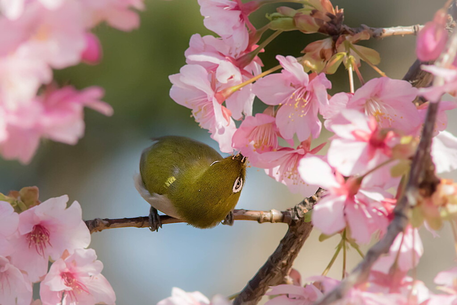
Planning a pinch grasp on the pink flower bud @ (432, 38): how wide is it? 1.0 cm
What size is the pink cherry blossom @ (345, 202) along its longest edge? 4.1 cm
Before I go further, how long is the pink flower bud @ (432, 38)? 1.9 cm
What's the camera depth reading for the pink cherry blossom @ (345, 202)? 26.4 cm
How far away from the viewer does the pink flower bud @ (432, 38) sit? 24.5 cm
